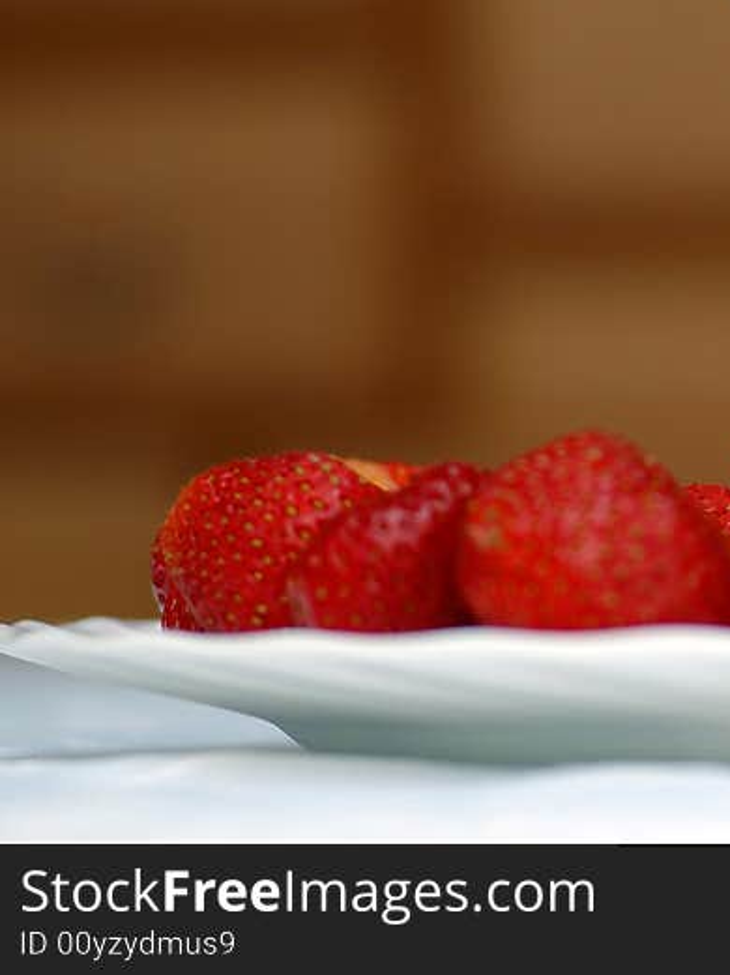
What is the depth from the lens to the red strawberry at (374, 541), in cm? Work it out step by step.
Opposite edges: (288, 589), (458, 589)
True size across the view ≈ 2.0 cm
Size in the image = 458 - 288 = 170 px
Focal length ≈ 5190 px
Depth = focal length · true size / size in the image = 5190 · 2.0 / 170 = 61.1 cm
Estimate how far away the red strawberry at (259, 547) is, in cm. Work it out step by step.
Opposite edges: (319, 452), (191, 629)
True size across the view ≈ 2.7 cm
Size in the image = √((319 - 191)² + (629 - 452)²) = 218 px
Depth = focal length · true size / size in the image = 5190 · 2.7 / 218 = 64.3 cm
